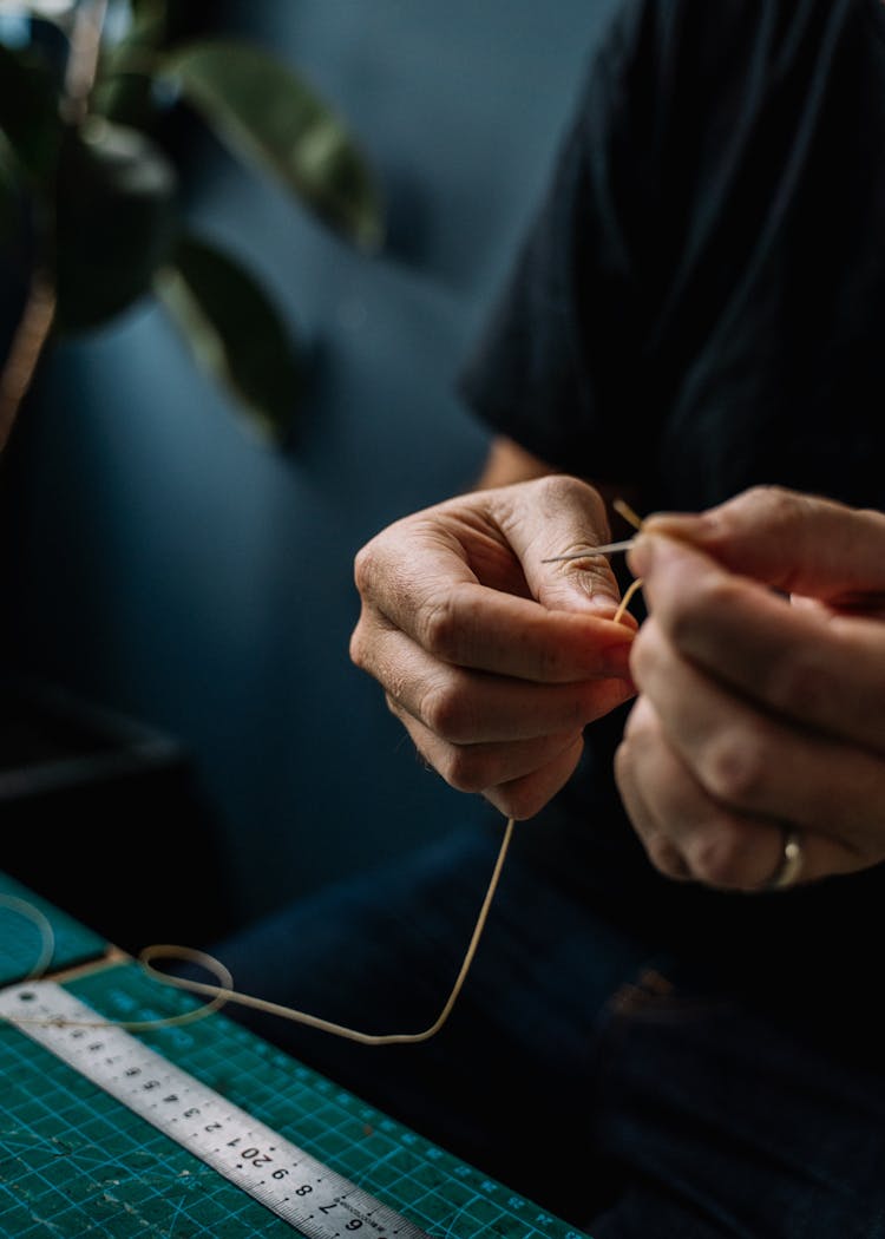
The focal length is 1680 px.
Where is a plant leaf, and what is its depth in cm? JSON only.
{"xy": [281, 131], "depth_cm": 83.4}
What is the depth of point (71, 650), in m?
1.141
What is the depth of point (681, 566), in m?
0.333
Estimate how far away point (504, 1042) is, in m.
0.550
